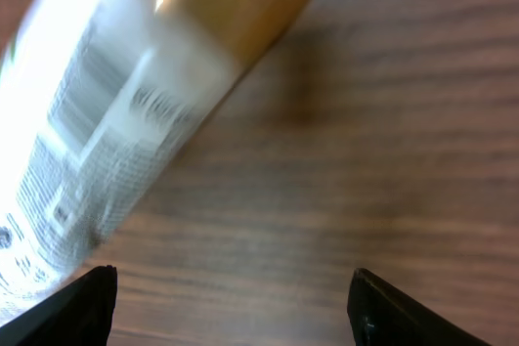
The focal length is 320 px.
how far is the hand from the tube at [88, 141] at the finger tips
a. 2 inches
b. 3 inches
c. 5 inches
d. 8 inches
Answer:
a
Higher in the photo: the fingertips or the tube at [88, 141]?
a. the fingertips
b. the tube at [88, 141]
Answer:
b
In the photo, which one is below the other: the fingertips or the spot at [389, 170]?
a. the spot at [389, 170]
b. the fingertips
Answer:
b
